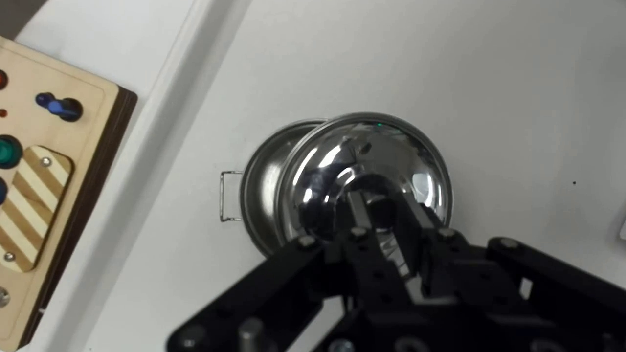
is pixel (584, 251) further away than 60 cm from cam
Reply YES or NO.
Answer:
NO
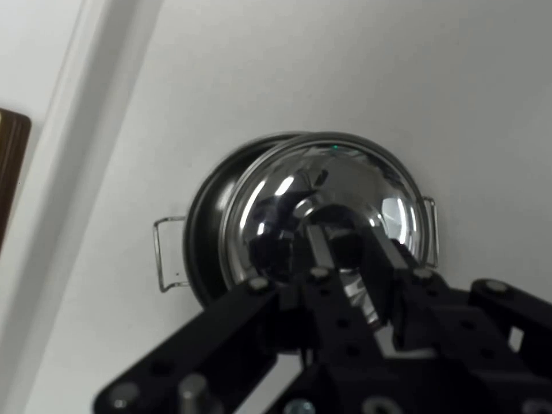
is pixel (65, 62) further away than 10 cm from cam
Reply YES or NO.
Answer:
YES
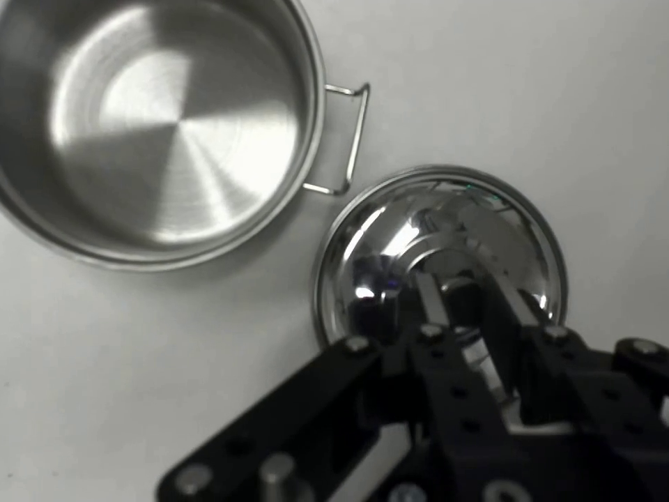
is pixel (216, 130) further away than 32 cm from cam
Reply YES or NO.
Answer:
NO
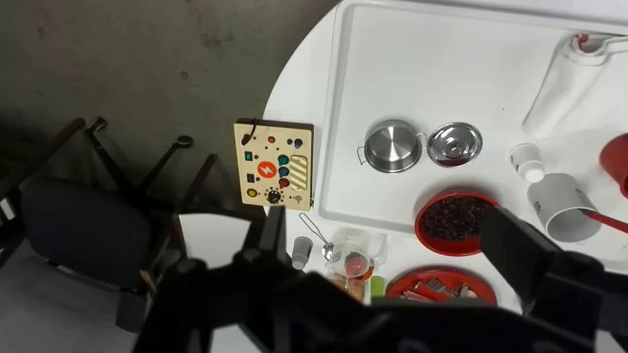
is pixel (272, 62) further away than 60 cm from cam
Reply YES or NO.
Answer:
YES
